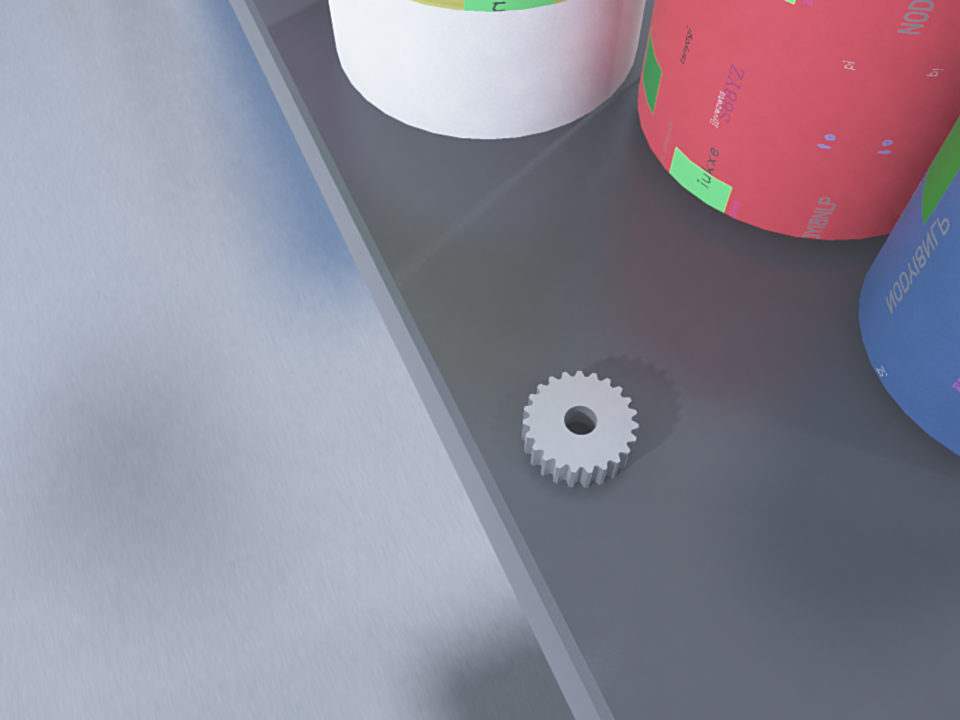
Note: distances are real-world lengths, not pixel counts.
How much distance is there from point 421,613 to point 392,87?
0.687m

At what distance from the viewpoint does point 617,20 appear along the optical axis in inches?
9.00

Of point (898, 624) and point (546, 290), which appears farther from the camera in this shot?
point (546, 290)

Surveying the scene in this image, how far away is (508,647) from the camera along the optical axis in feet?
2.736

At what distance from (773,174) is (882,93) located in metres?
0.031

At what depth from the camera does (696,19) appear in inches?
7.60

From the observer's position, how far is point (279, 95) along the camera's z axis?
281mm

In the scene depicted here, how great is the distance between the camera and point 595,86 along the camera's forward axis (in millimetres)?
241

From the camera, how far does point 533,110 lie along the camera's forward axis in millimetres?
237

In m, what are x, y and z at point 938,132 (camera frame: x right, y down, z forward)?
(0.095, -0.047, 0.189)

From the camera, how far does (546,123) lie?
24.2 centimetres

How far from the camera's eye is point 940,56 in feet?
0.562

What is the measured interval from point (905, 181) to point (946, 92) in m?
0.026

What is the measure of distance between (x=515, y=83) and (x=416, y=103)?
0.028 m

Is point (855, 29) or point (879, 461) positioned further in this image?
point (879, 461)

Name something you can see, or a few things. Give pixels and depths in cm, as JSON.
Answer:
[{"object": "gear", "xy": [573, 448], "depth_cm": 18.6}]

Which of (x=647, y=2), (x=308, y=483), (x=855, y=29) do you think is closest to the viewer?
(x=855, y=29)

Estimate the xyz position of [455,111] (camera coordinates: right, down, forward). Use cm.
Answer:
(-0.6, -6.5, 23.6)
